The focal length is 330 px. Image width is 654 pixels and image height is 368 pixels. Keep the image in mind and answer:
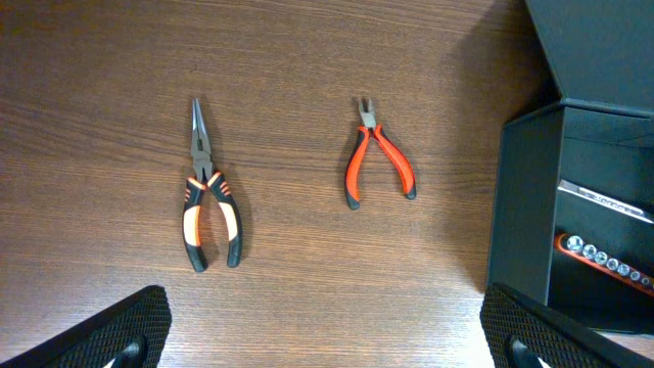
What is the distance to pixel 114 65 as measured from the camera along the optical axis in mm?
329

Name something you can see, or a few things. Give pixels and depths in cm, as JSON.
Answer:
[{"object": "long-nose pliers", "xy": [201, 164], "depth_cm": 31.5}, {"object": "red cutters", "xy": [393, 155], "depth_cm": 32.8}]

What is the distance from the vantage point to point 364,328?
1.083 feet

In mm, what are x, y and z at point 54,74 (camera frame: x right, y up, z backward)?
(-270, 110, -325)

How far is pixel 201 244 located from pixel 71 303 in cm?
13.5

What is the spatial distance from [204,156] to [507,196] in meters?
0.30

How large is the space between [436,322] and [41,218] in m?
0.40

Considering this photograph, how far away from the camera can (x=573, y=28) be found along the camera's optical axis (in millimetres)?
315

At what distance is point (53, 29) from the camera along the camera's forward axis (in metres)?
0.33

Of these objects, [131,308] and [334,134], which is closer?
[131,308]

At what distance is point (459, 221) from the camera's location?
34.1cm

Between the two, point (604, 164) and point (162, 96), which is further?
point (604, 164)

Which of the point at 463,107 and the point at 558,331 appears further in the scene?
the point at 463,107

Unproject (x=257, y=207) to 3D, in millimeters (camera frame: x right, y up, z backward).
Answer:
(-70, -22, -330)

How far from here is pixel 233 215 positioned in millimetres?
312

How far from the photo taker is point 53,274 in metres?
0.32

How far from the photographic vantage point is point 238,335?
0.32 metres

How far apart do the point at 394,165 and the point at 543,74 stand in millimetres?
195
